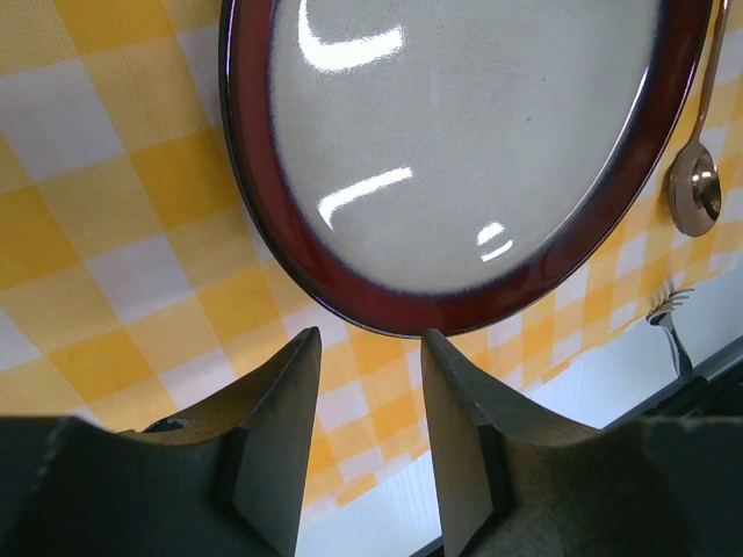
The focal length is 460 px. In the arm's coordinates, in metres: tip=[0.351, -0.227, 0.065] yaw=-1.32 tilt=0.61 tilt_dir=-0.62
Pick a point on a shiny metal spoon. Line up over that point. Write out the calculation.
Shiny metal spoon: pixel (694, 194)
Spot straight below the gripper: (338, 303)
Error right in the picture ≈ 0.226 m
Error up in the picture ≈ 0.008 m
Picture right, in the arm's axes = (cos(yaw), sin(yaw)) = (cos(-1.32), sin(-1.32)) = (0.248, -0.969)
Picture up, in the arm's axes = (-sin(yaw), cos(yaw)) = (0.969, 0.248)
Move = error right * picture right + error up * picture up = 0.226 * (0.248, -0.969) + 0.008 * (0.969, 0.248) = (0.064, -0.217) m
Target = tip + move = (0.351, -0.227) + (0.064, -0.217) = (0.415, -0.444) m
Length of the move = sqrt(0.064^2 + (-0.217)^2) = 0.226 m
Lined up before moving (within 0.02 m)? 0.226 >= 0.02, so no
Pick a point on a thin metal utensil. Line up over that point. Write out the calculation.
Thin metal utensil: pixel (658, 318)
Spot straight below the gripper: (338, 303)
Error right in the picture ≈ 0.264 m
Error up in the picture ≈ -0.098 m
Picture right, in the arm's axes = (cos(yaw), sin(yaw)) = (cos(-1.32), sin(-1.32)) = (0.248, -0.969)
Picture up, in the arm's axes = (-sin(yaw), cos(yaw)) = (0.969, 0.248)
Move = error right * picture right + error up * picture up = 0.264 * (0.248, -0.969) + (-0.098) * (0.969, 0.248) = (-0.029, -0.280) m
Target = tip + move = (0.351, -0.227) + (-0.029, -0.280) = (0.322, -0.507) m
Length of the move = sqrt((-0.029)^2 + (-0.280)^2) = 0.281 m
Lined up before moving (within 0.02 m)? 0.281 >= 0.02, so no
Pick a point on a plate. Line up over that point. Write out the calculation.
Plate: pixel (437, 156)
Spot straight below the gripper: (338, 303)
Error right in the picture ≈ 0.047 m
Error up in the picture ≈ 0.047 m
Picture right, in the arm's axes = (cos(yaw), sin(yaw)) = (cos(-1.32), sin(-1.32)) = (0.248, -0.969)
Picture up, in the arm's axes = (-sin(yaw), cos(yaw)) = (0.969, 0.248)
Move = error right * picture right + error up * picture up = 0.047 * (0.248, -0.969) + 0.047 * (0.969, 0.248) = (0.057, -0.034) m
Target = tip + move = (0.351, -0.227) + (0.057, -0.034) = (0.408, -0.261) m
Length of the move = sqrt(0.057^2 + (-0.034)^2) = 0.066 m
Lined up before moving (within 0.02 m)? 0.066 >= 0.02, so no
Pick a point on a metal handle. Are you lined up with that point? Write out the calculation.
Metal handle: pixel (721, 22)
Spot straight below the gripper: (338, 303)
Error right in the picture ≈ 0.210 m
Error up in the picture ≈ 0.093 m
Picture right, in the arm's axes = (cos(yaw), sin(yaw)) = (cos(-1.32), sin(-1.32)) = (0.248, -0.969)
Picture up, in the arm's axes = (-sin(yaw), cos(yaw)) = (0.969, 0.248)
Move = error right * picture right + error up * picture up = 0.210 * (0.248, -0.969) + 0.093 * (0.969, 0.248) = (0.142, -0.180) m
Target = tip + move = (0.351, -0.227) + (0.142, -0.180) = (0.493, -0.407) m
Length of the move = sqrt(0.142^2 + (-0.180)^2) = 0.229 m
Lined up (within 0.02 m)? 0.229 >= 0.02, so no
